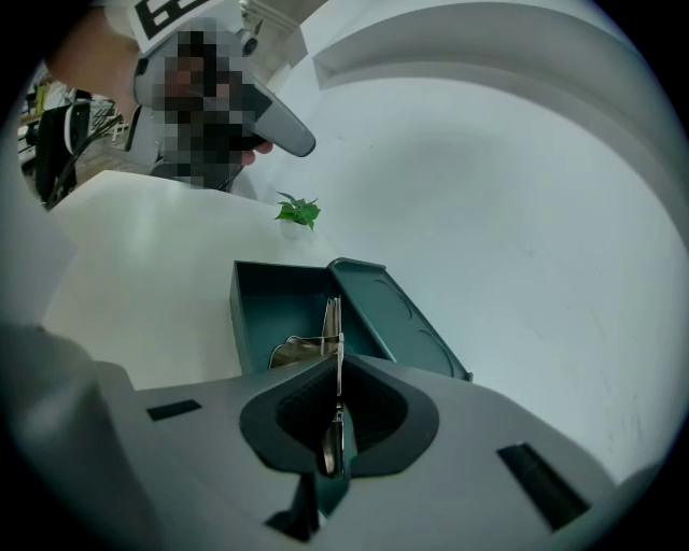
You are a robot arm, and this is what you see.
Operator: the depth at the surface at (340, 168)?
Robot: roughly 46.5 cm
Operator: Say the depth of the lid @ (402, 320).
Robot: roughly 22.1 cm
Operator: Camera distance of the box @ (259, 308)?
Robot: roughly 18.3 cm
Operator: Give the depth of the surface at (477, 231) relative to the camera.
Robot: roughly 21.8 cm
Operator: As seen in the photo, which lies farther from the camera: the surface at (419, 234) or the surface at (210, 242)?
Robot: the surface at (419, 234)
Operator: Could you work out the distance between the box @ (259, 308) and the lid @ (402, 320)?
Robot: roughly 19.2 cm
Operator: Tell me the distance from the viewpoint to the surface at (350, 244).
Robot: roughly 41.3 cm
